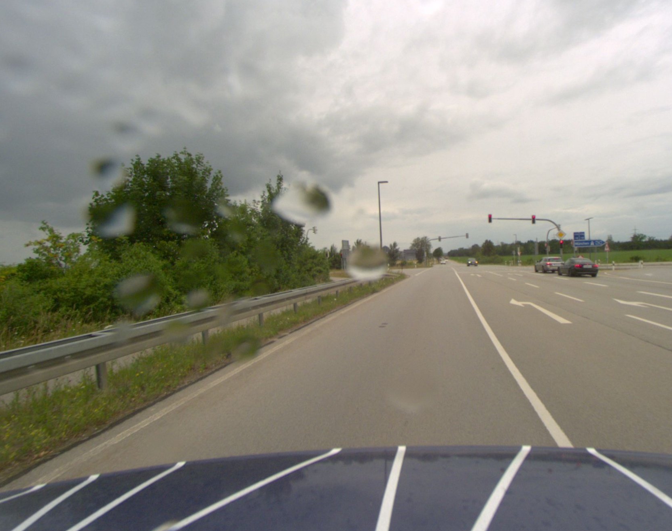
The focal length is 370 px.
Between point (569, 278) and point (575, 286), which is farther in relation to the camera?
point (569, 278)

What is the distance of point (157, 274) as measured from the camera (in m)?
11.9

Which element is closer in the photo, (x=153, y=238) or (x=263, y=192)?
(x=153, y=238)

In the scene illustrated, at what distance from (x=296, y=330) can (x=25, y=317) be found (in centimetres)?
540

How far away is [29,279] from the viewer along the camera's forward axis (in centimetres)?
1069

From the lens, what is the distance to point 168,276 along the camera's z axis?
13.5 m

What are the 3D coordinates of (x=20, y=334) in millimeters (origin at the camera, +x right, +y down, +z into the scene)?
(-6049, 1350, 8559)

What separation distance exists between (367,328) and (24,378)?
606cm

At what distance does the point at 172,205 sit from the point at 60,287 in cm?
609

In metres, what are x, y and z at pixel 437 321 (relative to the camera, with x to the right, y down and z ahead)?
(2.67, 1.46, 9.21)

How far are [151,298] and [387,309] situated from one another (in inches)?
269

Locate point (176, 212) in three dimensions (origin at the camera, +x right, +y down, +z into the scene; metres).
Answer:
(-6.10, -2.10, 16.03)

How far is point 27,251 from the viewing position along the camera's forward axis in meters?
10.6

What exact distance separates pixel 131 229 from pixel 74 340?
22.5 ft

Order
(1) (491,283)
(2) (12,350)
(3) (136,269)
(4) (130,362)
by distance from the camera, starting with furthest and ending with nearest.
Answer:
(1) (491,283)
(3) (136,269)
(2) (12,350)
(4) (130,362)

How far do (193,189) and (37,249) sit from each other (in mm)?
5508

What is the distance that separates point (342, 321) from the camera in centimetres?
1000

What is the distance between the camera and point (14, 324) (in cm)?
854

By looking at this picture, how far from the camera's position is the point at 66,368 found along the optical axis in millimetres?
4156

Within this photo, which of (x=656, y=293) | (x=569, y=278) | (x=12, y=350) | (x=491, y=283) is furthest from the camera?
(x=569, y=278)

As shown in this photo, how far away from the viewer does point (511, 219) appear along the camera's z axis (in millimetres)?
39447

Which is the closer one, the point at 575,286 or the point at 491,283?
the point at 575,286

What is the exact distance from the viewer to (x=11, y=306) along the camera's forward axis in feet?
28.7
